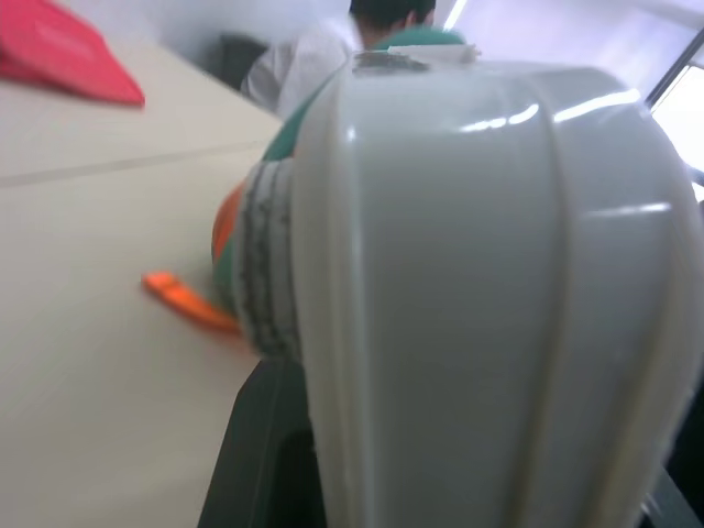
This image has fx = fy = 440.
Input: What is the distance between the camera and the white box at (484, 286)? (in cm) Leave out the unit.
Output: 5.0
Input: From the camera, how far is the surface at (476, 191)? (in cm) Leave out the unit.
Output: 5.1
Input: What is the Euclidean distance between the surface at (439, 256) and the white box at (484, 286)? (in cm) Leave out the unit.
Output: 0.6
Input: Report the depth value at the surface at (569, 447). (in cm) Leave out the unit.
Output: 5.3
Input: Find the distance between the surface at (333, 250) and the camera. (in cm) Leave out the unit.
Output: 4.8
Input: Is the camera more than 7.4 centimetres away from the surface at (681, 235)?
Output: Nope.
